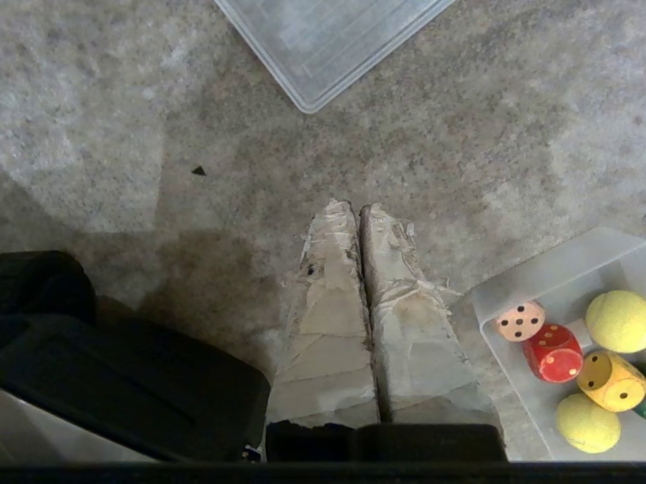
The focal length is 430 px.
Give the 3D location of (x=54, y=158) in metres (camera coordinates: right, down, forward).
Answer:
(-0.285, -0.089, 0.455)

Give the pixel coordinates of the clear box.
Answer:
(566, 265)

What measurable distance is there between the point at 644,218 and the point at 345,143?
0.33 meters

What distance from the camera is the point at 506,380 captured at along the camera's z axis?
53.3 cm

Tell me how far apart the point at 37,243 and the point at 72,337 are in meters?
0.24

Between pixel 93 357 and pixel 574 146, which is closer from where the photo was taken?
pixel 93 357

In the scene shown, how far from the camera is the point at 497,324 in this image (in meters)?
0.45

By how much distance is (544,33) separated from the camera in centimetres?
39.7

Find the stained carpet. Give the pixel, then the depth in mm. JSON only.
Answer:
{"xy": [492, 135], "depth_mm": 429}

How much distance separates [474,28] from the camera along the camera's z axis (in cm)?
39.8

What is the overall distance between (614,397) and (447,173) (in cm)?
31.0

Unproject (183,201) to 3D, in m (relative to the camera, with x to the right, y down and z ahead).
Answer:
(-0.151, -0.044, 0.465)

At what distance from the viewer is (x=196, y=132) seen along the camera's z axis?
440 millimetres

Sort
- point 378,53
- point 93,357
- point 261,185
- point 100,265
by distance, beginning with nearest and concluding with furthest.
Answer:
point 93,357 < point 378,53 < point 261,185 < point 100,265

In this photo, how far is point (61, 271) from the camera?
0.45 m

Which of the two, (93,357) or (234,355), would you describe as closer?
(93,357)

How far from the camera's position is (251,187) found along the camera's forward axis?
457mm

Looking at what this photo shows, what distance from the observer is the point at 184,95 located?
427mm

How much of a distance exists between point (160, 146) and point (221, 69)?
0.10 m
